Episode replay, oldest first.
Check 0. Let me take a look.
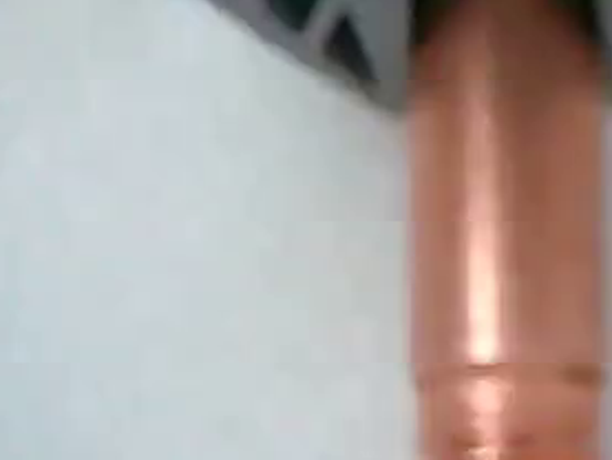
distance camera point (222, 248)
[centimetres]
11.8 cm.
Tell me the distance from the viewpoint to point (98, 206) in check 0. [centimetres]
11.6 cm.
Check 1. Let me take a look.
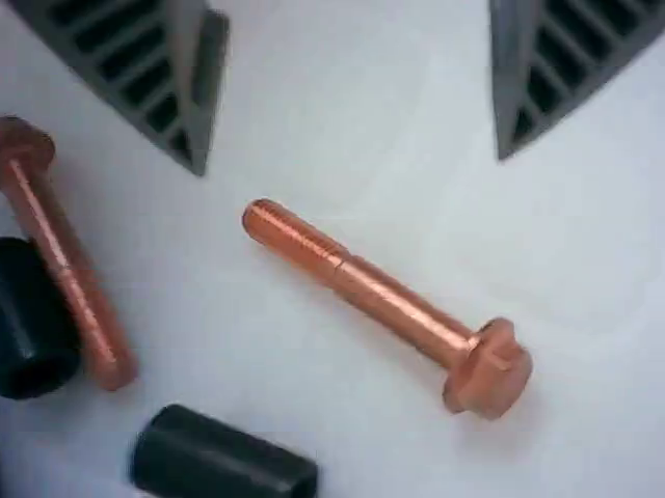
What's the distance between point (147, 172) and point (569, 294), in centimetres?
20.8 cm.
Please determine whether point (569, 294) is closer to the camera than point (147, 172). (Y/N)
N.
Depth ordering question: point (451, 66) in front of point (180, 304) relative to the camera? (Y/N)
Y.
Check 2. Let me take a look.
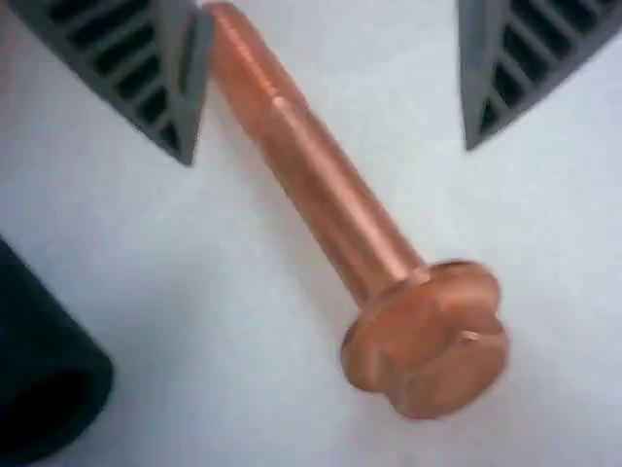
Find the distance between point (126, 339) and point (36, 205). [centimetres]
6.2 cm.
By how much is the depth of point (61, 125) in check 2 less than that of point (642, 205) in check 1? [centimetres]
7.9 cm.
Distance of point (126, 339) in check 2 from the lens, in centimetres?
17.9 cm.
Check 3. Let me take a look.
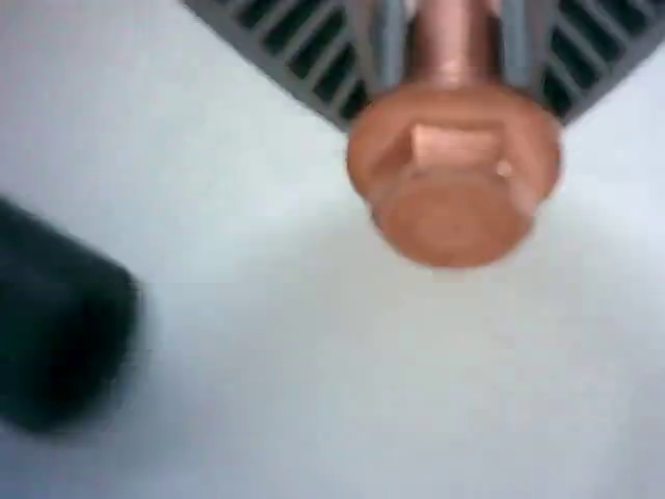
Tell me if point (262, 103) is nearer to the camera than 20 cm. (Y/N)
Y.
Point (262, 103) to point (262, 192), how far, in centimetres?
2.4 cm.
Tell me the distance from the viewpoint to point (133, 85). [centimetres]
11.6 cm.
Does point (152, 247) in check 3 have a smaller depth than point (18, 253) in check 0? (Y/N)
N.
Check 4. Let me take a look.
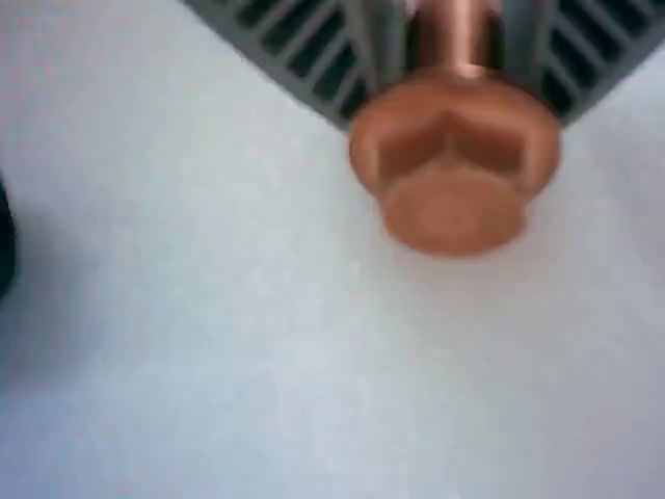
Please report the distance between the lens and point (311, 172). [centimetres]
11.1 cm.
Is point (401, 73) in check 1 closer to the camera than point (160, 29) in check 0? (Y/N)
N.
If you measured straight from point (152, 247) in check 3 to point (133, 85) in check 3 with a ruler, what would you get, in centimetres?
4.8 cm.
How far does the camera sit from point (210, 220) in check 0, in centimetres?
11.7 cm.
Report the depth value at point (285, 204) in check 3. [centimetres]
12.7 cm.
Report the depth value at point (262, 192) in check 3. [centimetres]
12.7 cm.
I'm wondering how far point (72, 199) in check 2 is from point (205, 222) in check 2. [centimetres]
4.7 cm.
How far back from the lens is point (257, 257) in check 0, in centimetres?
11.8 cm.
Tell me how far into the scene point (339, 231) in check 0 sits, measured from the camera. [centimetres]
11.8 cm.
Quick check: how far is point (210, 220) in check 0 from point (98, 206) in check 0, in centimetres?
1.3 cm.
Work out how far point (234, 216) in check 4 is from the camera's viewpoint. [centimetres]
11.3 cm.
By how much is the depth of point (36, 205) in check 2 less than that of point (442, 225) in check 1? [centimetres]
6.5 cm.
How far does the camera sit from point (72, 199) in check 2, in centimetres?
15.3 cm.
